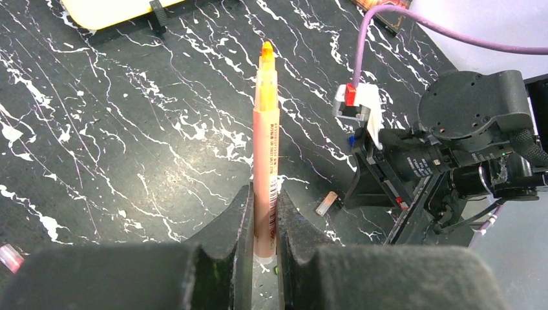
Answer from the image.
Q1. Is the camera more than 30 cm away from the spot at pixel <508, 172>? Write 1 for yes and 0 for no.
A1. 1

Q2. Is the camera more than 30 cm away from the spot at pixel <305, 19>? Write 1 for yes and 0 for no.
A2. 1

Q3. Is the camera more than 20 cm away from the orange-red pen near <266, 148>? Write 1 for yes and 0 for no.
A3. 0

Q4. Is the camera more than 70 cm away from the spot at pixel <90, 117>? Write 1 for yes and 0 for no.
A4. 0

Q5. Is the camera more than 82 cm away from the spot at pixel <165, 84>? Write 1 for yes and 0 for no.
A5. 0

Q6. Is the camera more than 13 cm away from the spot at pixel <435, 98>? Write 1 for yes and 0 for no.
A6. 1

